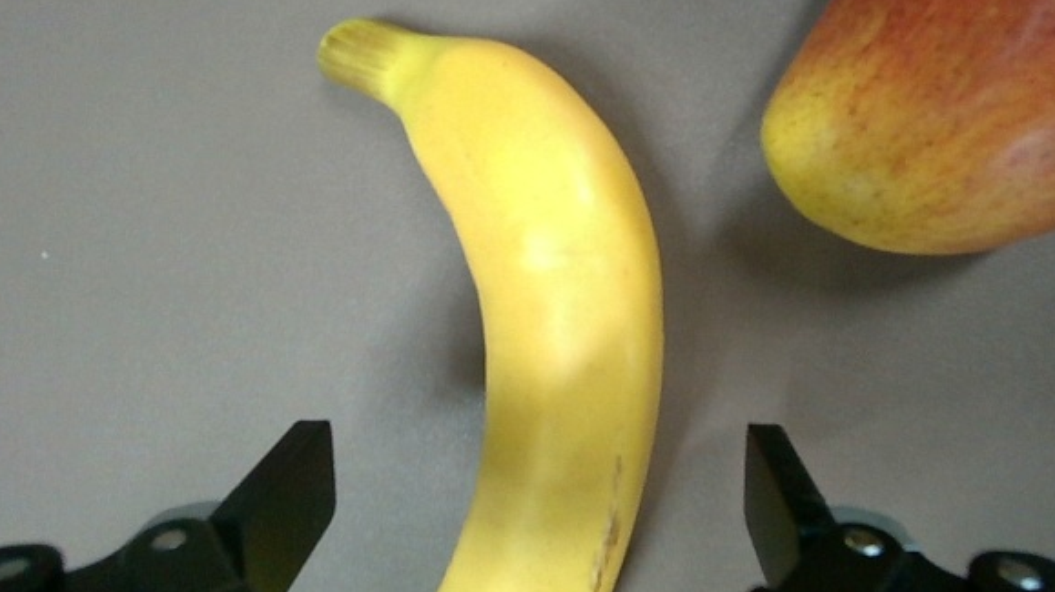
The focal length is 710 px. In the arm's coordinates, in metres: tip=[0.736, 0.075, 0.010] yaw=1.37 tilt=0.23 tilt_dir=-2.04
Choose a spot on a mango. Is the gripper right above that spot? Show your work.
Mango: at (988, 24)
Spot straight below the gripper: (539, 462)
Gap right in the picture ≈ 0.082 m
Gap up in the picture ≈ 0.088 m
Picture right, in the arm's axes = (cos(yaw), sin(yaw)) = (cos(1.37), sin(1.37)) = (0.199, 0.980)
Picture up, in the arm's axes = (-sin(yaw), cos(yaw)) = (-0.980, 0.199)
Move = gap right * picture right + gap up * picture up = 0.082 * (0.199, 0.980) + 0.088 * (-0.980, 0.199) = (-0.070, 0.098) m
Goal = tip + move = (0.736, 0.075) + (-0.070, 0.098) = (0.666, 0.173) m
Length of the move = sqrt((-0.070)^2 + 0.098^2) = 0.120 m
Lined up (within 0.02 m)? 0.120 >= 0.02, so no
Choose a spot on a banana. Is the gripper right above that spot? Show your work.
Banana: at (549, 316)
Spot straight below the gripper: (539, 462)
Gap right in the picture ≈ 0.011 m
Gap up in the picture ≈ 0.041 m
Picture right, in the arm's axes = (cos(yaw), sin(yaw)) = (cos(1.37), sin(1.37)) = (0.199, 0.980)
Picture up, in the arm's axes = (-sin(yaw), cos(yaw)) = (-0.980, 0.199)
Move = gap right * picture right + gap up * picture up = 0.011 * (0.199, 0.980) + 0.041 * (-0.980, 0.199) = (-0.038, 0.019) m
Goal = tip + move = (0.736, 0.075) + (-0.038, 0.019) = (0.698, 0.094) m
Length of the move = sqrt((-0.038)^2 + 0.019^2) = 0.042 m
Lined up (within 0.02 m)? 0.042 >= 0.02, so no
